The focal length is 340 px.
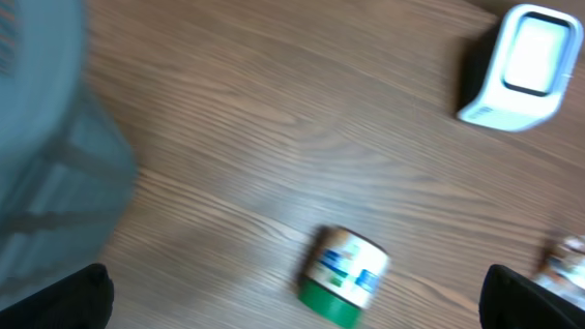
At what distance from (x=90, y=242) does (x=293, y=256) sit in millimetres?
203

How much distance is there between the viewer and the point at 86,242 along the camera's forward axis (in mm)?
247

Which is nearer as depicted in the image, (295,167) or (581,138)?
(295,167)

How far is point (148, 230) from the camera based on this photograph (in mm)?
354

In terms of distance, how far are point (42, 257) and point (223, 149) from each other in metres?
0.22

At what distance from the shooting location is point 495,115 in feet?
1.36

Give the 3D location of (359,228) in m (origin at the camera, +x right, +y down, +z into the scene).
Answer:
(0.078, 0.074, 0.395)

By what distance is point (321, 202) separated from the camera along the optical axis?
15.44 inches

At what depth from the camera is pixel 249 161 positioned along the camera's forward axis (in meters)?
0.39

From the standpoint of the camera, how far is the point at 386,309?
1.264 ft

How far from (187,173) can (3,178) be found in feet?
0.91

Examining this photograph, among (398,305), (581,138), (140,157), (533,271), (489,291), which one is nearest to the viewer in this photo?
(489,291)

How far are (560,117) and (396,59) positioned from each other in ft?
0.81

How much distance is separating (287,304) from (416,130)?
262 mm

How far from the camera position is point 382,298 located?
387 millimetres

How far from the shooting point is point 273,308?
0.36 meters

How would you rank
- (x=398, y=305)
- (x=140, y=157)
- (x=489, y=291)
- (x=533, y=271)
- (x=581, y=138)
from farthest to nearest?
(x=581, y=138)
(x=533, y=271)
(x=398, y=305)
(x=140, y=157)
(x=489, y=291)

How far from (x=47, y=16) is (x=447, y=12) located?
0.49 meters

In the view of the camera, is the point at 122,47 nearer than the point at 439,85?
Yes

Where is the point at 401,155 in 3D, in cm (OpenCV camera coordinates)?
(13.4, -1.1, 42.0)

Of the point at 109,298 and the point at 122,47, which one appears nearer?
the point at 109,298

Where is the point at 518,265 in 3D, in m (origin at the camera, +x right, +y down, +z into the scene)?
(0.280, 0.126, 0.423)

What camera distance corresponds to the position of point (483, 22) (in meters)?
0.47
